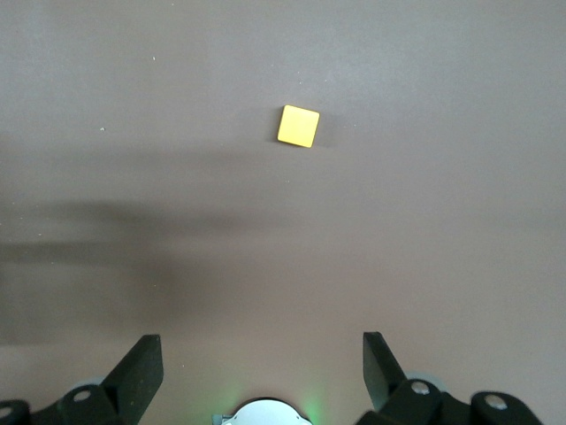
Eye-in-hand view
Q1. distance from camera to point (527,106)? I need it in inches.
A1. roughly 20.8 in

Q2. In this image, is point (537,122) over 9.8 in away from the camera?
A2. yes

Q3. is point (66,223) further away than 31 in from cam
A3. no

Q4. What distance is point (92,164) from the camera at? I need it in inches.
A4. roughly 21.5 in

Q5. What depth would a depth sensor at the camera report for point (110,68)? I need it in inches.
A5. roughly 19.9 in

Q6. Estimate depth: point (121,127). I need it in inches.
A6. roughly 20.8 in

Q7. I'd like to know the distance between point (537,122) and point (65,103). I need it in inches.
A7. roughly 28.9 in

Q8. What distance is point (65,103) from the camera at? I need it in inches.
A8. roughly 20.4 in

